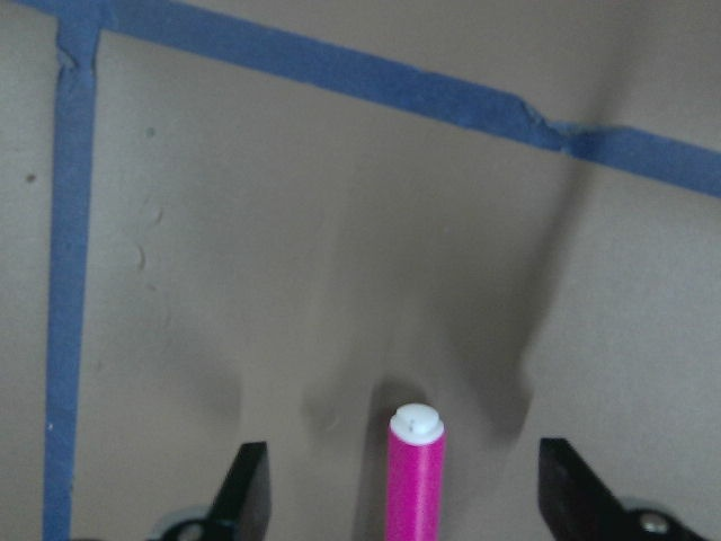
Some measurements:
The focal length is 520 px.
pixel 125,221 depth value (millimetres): 139
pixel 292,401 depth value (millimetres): 157
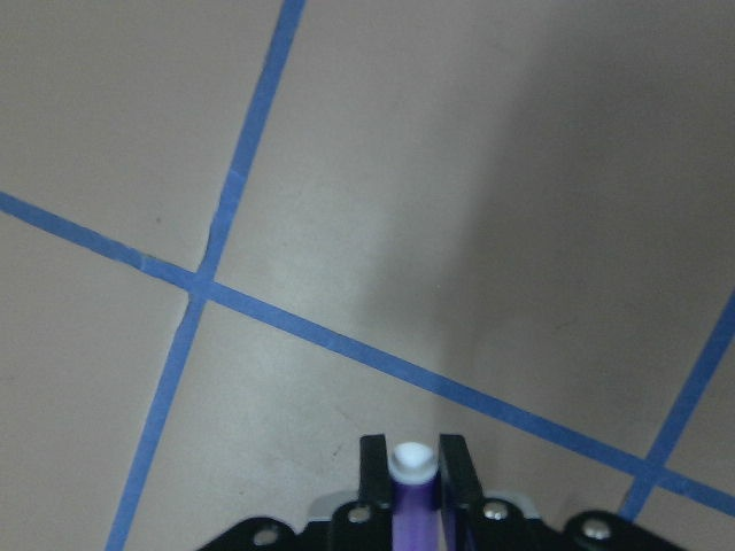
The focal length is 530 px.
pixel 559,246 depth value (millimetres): 248
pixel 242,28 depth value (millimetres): 246
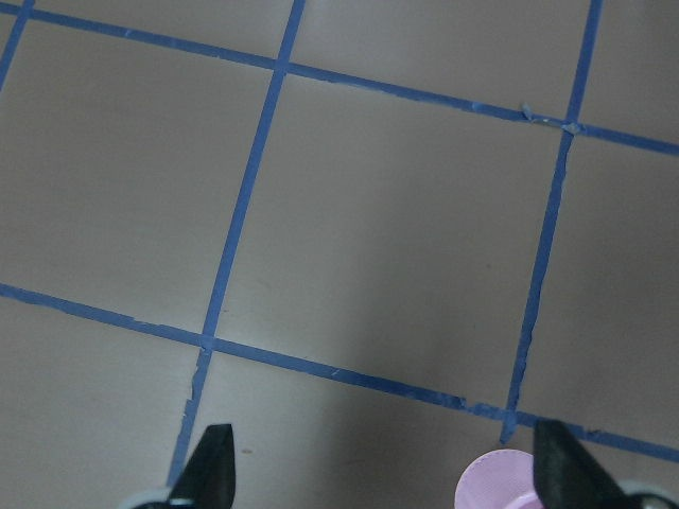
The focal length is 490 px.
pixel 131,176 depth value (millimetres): 414
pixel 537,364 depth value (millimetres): 381
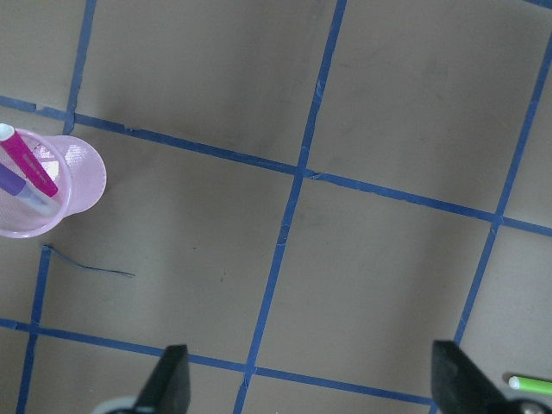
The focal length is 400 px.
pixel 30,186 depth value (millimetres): 354
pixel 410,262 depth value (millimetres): 466
